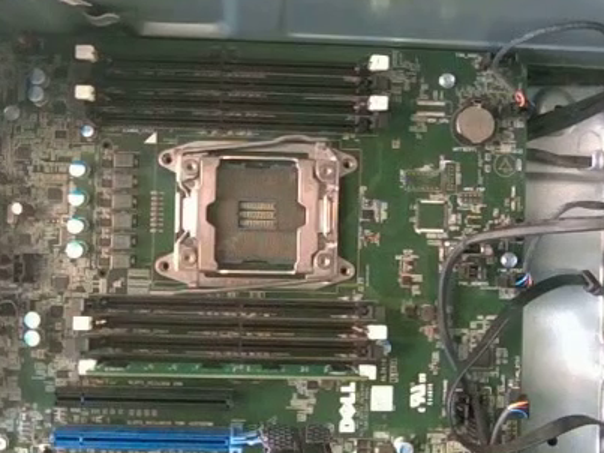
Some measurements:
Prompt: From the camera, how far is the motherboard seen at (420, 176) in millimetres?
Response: 321 mm

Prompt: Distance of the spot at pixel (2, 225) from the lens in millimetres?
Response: 301 mm

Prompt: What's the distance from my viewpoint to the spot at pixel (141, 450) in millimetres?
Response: 306 mm

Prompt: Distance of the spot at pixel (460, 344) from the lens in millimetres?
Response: 320 mm

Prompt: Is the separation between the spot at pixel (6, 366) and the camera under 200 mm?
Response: no

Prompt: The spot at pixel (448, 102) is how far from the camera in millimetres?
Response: 324 mm

